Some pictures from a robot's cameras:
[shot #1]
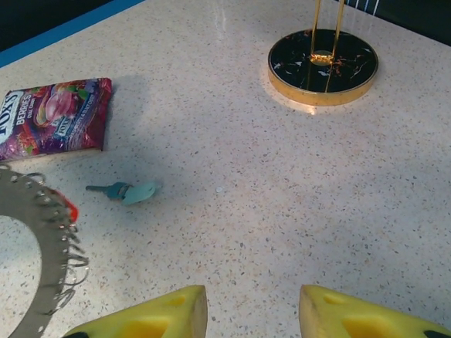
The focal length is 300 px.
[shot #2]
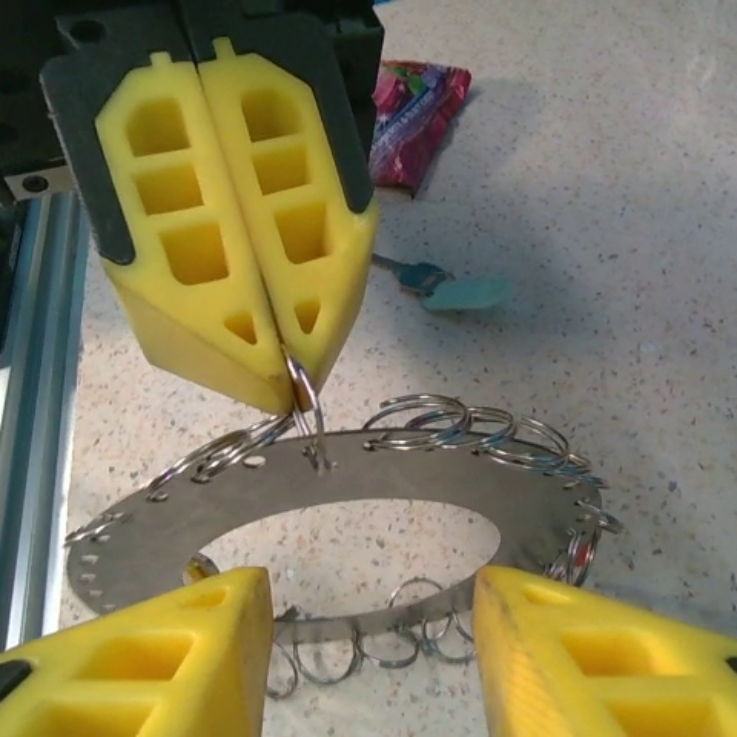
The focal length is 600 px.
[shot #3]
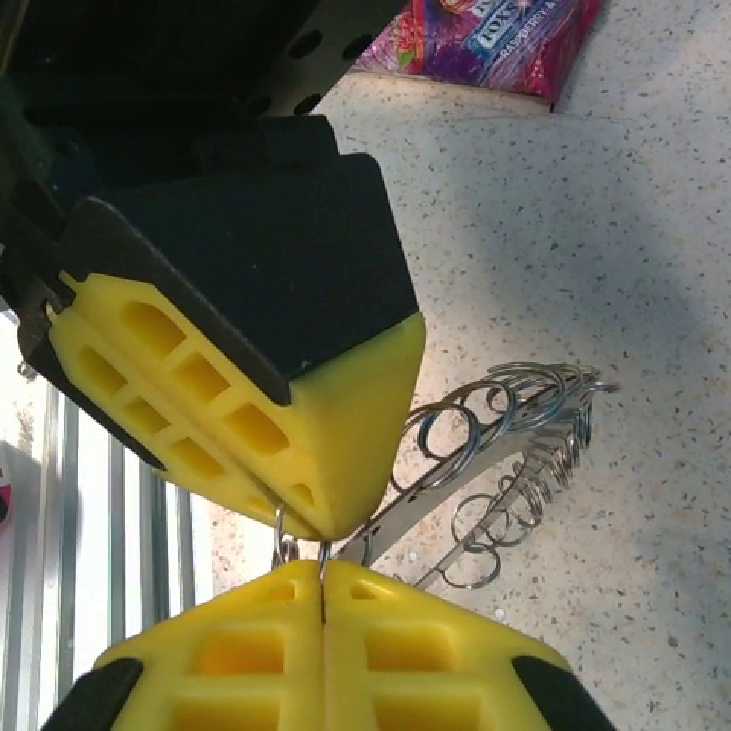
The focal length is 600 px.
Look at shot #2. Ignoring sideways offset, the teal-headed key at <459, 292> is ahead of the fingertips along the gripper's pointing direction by 0.231 m.
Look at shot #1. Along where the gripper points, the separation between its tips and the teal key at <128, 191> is 0.242 m.
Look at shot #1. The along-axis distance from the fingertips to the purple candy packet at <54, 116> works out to 0.320 m.
